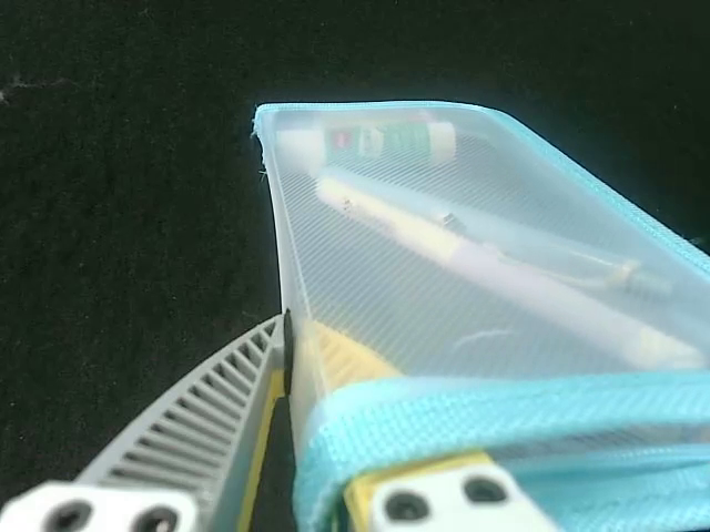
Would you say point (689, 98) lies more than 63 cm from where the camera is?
nope

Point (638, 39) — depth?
~30.8 cm

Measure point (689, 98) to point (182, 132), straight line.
~29.1 cm

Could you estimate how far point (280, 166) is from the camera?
~25.7 cm

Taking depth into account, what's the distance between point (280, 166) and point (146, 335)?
~10.4 cm

